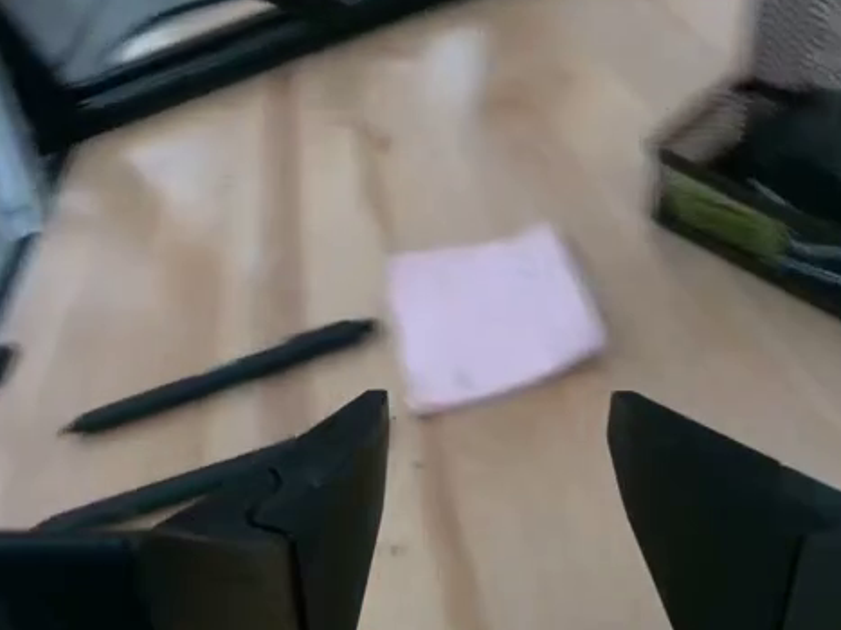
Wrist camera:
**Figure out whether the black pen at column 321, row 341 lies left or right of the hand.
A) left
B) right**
A

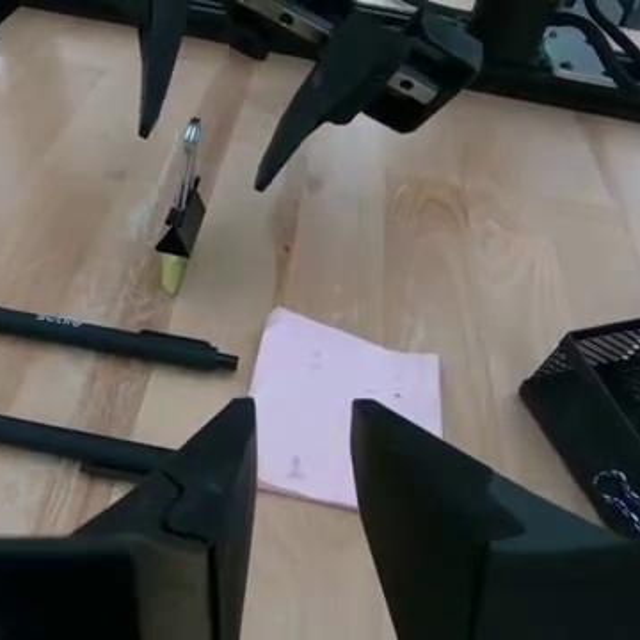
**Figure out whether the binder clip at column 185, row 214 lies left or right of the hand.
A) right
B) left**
B

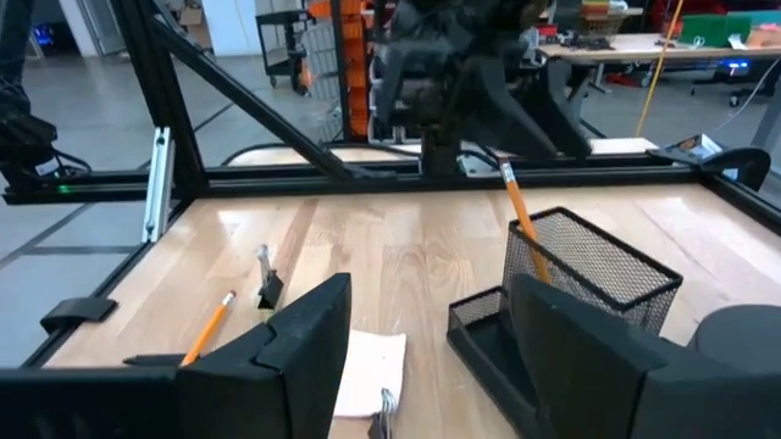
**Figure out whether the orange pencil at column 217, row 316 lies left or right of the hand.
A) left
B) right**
A

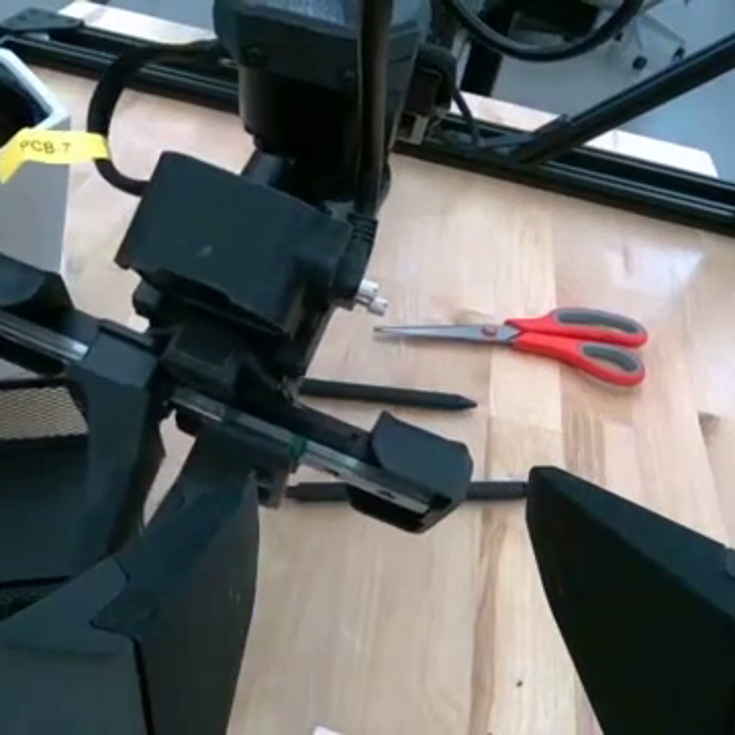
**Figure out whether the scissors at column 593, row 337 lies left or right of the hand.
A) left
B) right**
B

